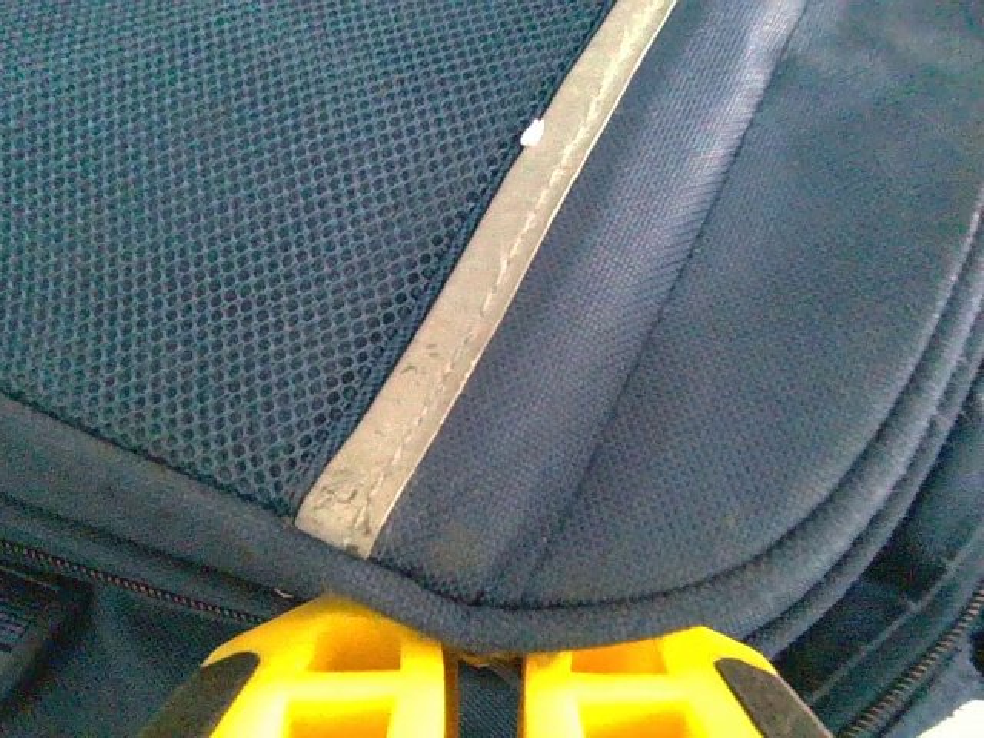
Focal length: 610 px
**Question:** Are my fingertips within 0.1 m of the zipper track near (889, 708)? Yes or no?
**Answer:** Yes

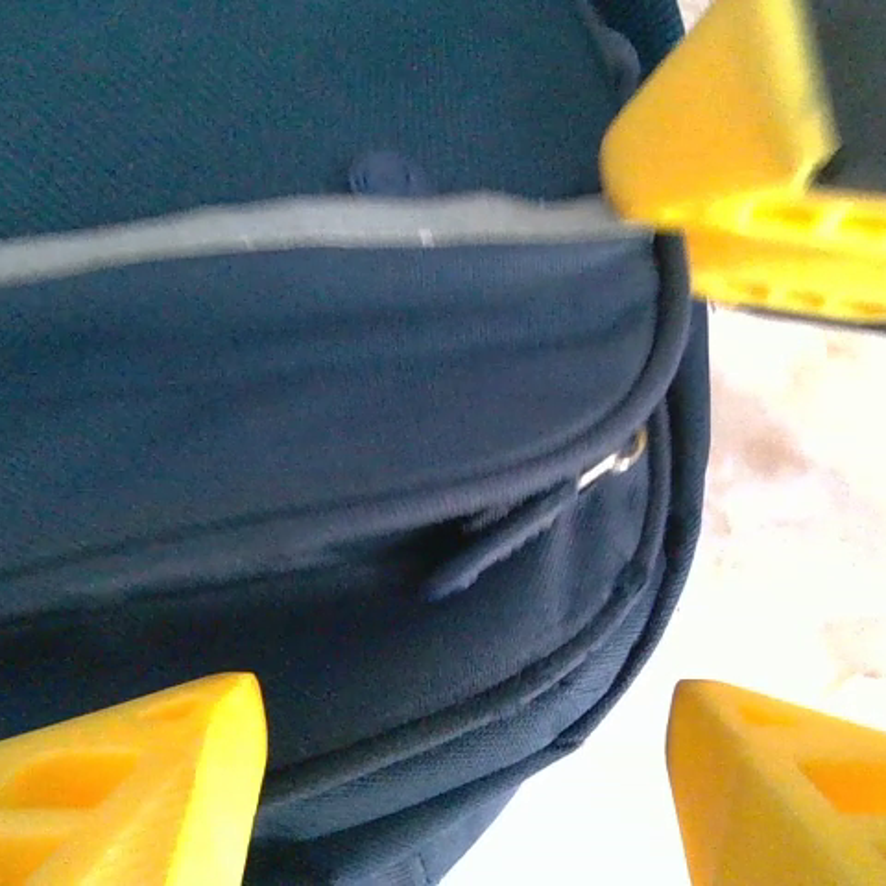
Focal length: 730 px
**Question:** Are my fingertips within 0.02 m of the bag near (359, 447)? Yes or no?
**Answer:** No

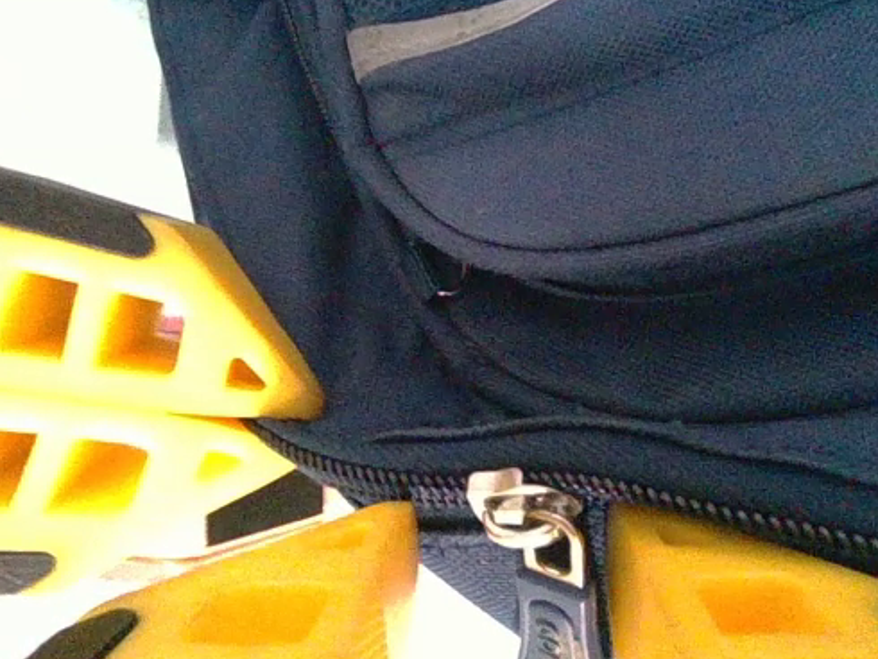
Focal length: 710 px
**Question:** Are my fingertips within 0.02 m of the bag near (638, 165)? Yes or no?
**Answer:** No

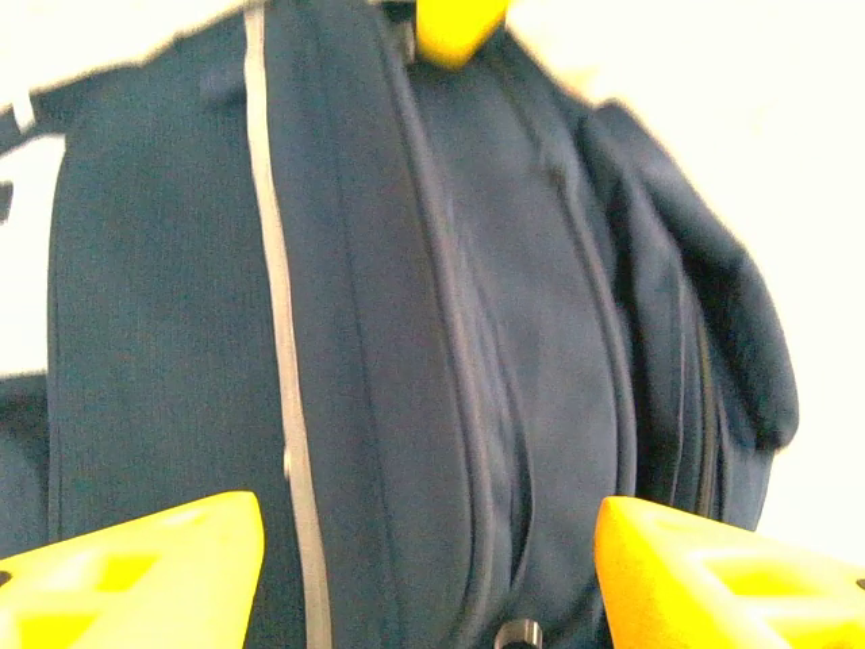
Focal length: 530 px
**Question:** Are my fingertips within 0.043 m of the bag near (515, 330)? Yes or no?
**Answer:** No

